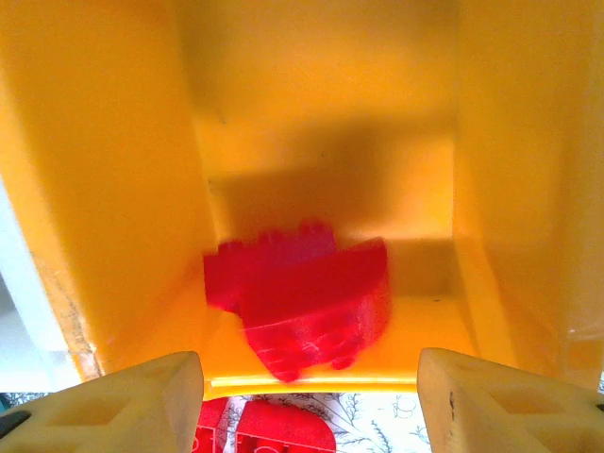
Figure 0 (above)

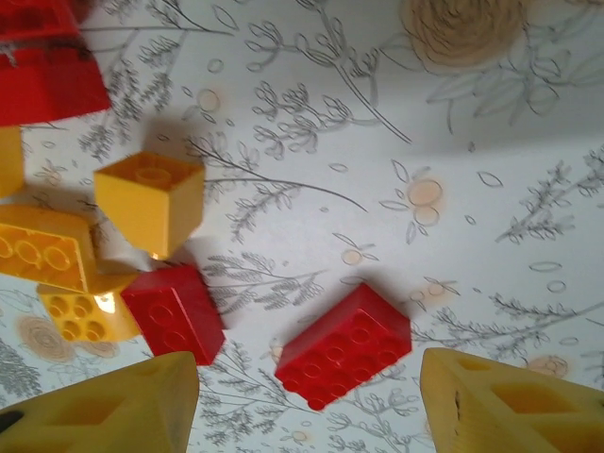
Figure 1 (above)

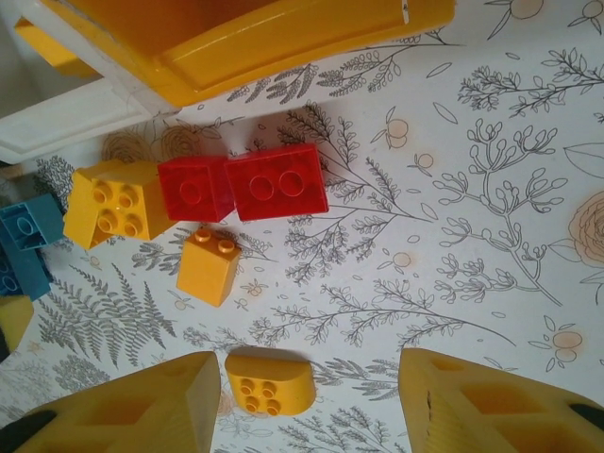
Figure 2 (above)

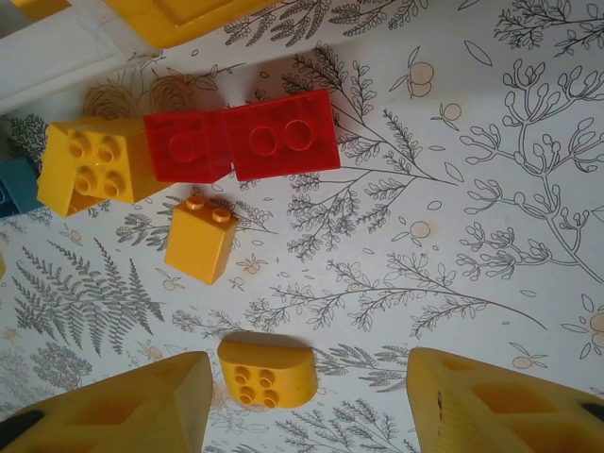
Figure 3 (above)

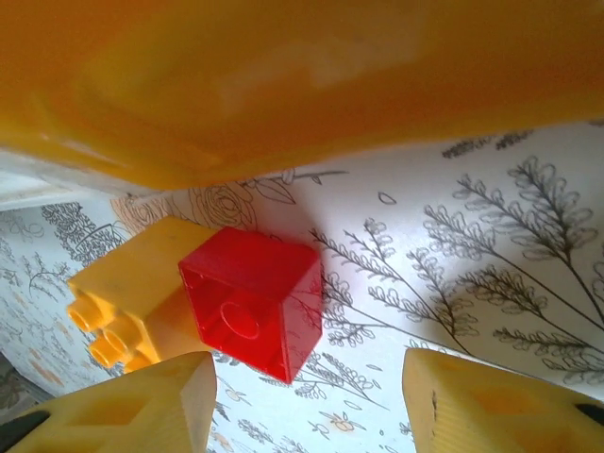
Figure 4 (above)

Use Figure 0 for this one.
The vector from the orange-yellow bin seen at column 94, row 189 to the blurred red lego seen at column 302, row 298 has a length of 0.062m.
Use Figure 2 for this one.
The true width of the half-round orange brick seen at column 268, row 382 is 0.036m.
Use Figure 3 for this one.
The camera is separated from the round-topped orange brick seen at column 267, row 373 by 0.217m.
